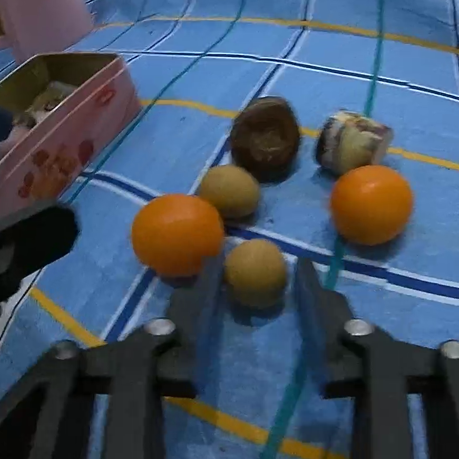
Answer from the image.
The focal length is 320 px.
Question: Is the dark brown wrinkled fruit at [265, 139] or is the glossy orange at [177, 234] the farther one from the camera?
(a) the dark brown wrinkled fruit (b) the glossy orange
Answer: a

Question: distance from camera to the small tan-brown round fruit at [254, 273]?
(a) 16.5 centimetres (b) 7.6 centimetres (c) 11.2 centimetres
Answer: c

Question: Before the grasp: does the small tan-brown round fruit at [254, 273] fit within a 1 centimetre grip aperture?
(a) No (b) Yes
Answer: a

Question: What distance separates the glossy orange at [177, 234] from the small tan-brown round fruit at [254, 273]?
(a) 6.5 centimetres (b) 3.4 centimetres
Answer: b

